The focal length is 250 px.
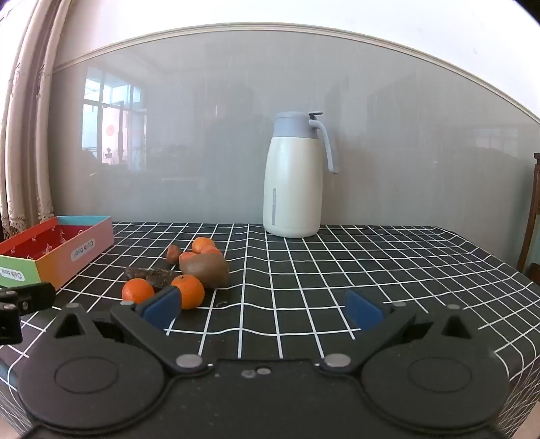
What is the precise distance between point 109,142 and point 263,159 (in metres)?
0.434

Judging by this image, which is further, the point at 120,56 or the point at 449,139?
the point at 449,139

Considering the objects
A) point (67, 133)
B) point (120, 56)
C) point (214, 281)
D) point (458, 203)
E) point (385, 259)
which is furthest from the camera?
point (458, 203)

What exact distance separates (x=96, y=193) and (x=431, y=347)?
0.779 metres

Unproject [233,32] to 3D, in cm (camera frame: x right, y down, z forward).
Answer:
(-8.2, -51.2, 50.3)

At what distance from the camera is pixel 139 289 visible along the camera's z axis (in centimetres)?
24.4

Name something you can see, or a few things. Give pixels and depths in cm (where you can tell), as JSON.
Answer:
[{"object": "brown kiwi", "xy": [205, 269], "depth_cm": 30.3}, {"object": "wooden chair", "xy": [532, 216]}, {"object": "open colourful box", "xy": [54, 250]}]

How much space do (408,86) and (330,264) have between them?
0.564 meters

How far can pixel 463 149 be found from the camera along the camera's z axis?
580mm

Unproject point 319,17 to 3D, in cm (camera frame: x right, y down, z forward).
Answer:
(14.9, -58.2, 49.5)

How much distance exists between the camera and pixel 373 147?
1.923 ft

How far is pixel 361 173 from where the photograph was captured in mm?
603

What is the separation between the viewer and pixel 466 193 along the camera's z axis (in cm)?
61.6

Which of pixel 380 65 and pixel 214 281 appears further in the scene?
pixel 380 65

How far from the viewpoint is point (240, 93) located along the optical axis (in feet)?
1.804

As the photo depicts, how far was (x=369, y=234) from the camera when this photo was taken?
554mm

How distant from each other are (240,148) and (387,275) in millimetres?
431

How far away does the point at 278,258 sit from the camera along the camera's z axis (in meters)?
0.421
